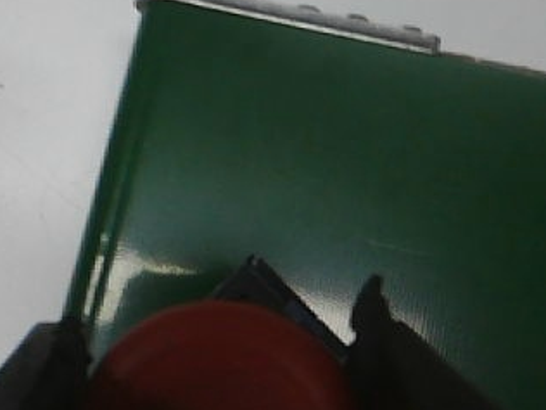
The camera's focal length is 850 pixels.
the spot at 140,7 z distance from camera (inches):
8.9
the spot at 346,61 camera distance (inches):
8.8
distance between the spot at 346,61 and the spot at 334,244 (inches):
1.9
